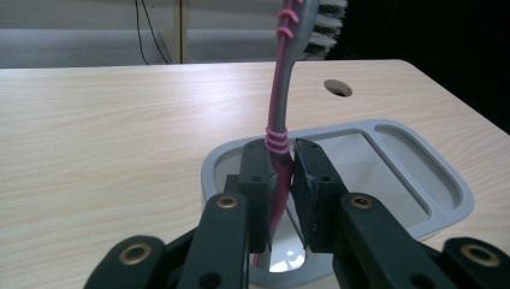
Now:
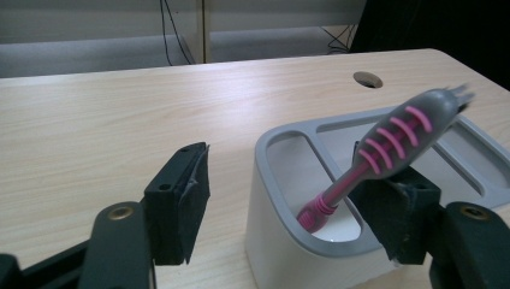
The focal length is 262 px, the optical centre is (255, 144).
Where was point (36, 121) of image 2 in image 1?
out of view
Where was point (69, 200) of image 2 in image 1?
[5, 211]
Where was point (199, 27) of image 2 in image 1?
[176, 23]
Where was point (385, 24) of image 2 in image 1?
[360, 32]
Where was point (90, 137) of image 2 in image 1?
[38, 140]
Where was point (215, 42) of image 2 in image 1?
[193, 40]
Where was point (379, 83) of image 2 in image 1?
[349, 92]
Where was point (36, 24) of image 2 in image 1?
out of view
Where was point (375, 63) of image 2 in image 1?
[347, 71]
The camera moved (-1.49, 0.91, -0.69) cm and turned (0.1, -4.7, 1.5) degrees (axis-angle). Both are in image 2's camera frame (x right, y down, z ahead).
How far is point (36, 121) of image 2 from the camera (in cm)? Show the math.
Same point in image 1: out of view, so can't triangulate
Depth by eye ~ 28.3 cm
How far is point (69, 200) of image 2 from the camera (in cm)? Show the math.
Same point in image 1: (5, 211)
Lens distortion: small
Without the rotation = (5, 211) rotated by (-0.1, 4.7, -1.5) degrees = (45, 213)
Disparity in x = 45 - 69 = -24 px
Pixels from centre = 45 - 255 = -210 px
Depth = (focal length * move right - pixels from centre * move ahead) / disparity = (262 * (-1.49) - (-210) * (-0.69)) / (-24) = (-390.38 - 144.9) / (-24) = -535.28 / (-24) = 22.3 cm
